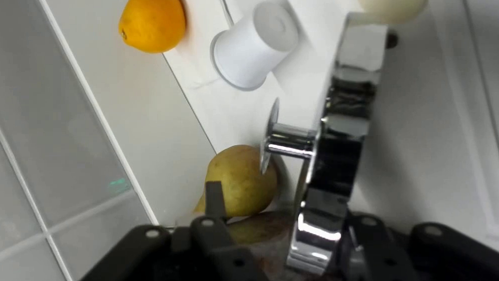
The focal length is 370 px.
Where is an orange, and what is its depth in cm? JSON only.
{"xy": [153, 18], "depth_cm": 34.0}
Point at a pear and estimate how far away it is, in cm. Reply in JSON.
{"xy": [244, 181], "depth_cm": 31.9}
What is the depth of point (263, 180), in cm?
32.2
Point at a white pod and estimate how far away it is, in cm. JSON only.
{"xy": [254, 49], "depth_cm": 24.0}
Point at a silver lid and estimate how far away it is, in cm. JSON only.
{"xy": [335, 146], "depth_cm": 12.7}
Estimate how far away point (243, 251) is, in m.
0.101
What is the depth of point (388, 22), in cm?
18.7
